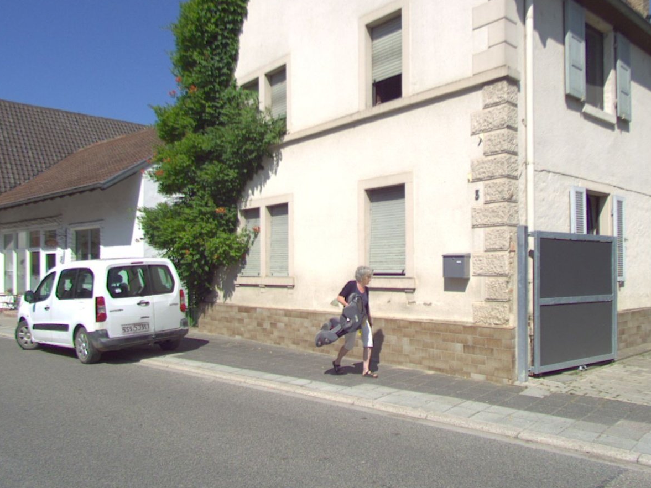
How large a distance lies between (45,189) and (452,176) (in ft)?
53.0

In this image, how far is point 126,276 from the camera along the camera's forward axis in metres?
11.3

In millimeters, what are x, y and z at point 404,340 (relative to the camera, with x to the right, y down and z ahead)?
(1190, 1414, 8188)

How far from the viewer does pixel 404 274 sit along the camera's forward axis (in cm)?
854

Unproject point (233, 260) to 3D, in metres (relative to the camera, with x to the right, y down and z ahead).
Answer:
(-1.98, 0.34, 12.03)

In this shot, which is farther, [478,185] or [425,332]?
[425,332]

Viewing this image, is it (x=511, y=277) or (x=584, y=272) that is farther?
(x=584, y=272)

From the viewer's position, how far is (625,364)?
7795mm

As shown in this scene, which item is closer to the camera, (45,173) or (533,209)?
(533,209)

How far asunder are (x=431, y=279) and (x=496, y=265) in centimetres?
110

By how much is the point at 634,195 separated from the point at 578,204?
94.0 inches

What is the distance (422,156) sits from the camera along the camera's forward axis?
8090 millimetres

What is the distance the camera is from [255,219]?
38.8 ft

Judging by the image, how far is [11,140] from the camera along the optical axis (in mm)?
26335

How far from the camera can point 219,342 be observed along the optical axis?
11.5 meters

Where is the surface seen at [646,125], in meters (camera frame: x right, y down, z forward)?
(5.97, -2.14, 10.10)

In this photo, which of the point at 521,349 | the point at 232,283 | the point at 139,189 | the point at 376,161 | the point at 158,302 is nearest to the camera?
the point at 521,349

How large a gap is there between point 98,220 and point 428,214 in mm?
13078

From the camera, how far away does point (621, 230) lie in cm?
912

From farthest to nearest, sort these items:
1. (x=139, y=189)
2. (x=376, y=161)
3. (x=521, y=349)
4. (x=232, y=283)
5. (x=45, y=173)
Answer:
(x=45, y=173), (x=139, y=189), (x=232, y=283), (x=376, y=161), (x=521, y=349)

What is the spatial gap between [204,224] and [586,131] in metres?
7.69

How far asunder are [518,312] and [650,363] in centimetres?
263

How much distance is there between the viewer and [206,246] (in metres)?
11.7
